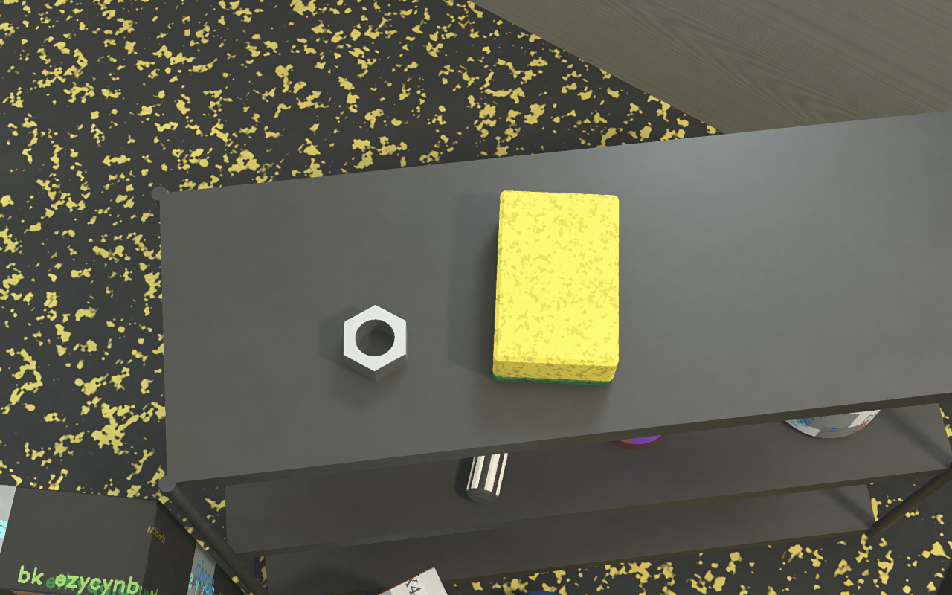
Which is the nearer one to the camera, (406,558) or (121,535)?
(121,535)

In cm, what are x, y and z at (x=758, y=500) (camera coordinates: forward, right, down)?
(100.8, 22.4, 16.1)

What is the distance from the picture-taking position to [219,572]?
865 mm

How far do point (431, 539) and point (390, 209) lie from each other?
14.56 inches

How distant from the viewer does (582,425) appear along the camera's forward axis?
0.664 m

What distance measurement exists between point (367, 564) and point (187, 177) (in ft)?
1.281

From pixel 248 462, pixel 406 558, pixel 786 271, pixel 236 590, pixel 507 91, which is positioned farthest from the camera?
pixel 507 91

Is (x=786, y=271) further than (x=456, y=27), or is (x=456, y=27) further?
(x=456, y=27)

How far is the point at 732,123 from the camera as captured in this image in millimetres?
1139

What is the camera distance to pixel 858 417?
0.800m

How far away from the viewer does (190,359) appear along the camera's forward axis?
677mm

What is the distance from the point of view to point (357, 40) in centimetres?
119.7

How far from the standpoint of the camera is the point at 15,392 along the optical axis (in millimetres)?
1059

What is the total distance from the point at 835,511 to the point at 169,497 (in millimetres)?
566

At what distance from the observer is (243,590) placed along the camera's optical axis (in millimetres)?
996

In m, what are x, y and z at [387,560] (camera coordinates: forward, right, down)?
(0.988, -0.068, 0.204)

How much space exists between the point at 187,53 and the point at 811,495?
68.5cm
